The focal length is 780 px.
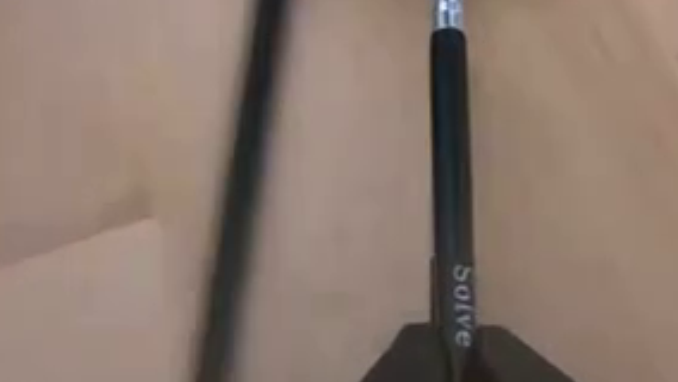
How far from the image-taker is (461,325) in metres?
0.106

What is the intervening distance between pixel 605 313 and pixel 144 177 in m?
0.083

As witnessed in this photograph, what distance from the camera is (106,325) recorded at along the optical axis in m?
0.130

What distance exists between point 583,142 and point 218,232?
0.064 m

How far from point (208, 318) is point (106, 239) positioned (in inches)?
0.98

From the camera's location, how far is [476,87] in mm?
139

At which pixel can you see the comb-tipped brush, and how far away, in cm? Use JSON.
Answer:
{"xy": [445, 79], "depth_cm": 12.9}

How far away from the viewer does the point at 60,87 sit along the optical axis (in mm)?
154

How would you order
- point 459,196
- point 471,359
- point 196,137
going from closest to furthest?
point 471,359 < point 459,196 < point 196,137

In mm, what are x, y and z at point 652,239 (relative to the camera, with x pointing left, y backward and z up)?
(-51, -122, -8)

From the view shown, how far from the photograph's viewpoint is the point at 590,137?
0.131m

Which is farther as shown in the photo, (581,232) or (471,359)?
(581,232)

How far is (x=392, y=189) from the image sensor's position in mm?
133

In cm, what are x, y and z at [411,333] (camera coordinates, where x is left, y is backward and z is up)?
(-1.0, -10.1, -1.9)

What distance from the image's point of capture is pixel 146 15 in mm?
158

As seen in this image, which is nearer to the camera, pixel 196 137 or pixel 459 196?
pixel 459 196

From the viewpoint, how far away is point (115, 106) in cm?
15.0

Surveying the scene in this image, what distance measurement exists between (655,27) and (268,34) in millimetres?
72
